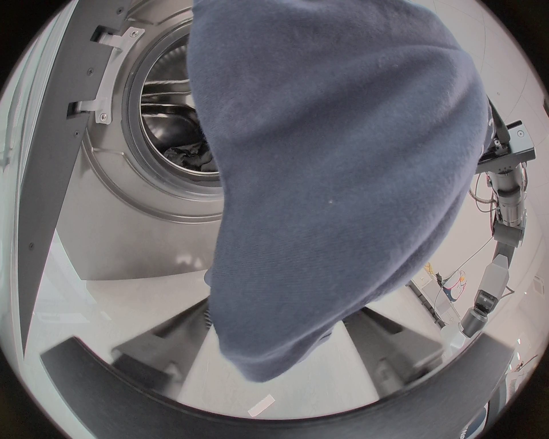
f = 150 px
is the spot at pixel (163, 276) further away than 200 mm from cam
yes
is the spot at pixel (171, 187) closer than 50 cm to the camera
yes
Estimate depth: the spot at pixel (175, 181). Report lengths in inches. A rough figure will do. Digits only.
9
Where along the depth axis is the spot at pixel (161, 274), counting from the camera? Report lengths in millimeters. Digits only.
350
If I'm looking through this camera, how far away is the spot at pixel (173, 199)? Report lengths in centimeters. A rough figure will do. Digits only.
24
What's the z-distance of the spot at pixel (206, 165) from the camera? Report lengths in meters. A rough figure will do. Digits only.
0.34
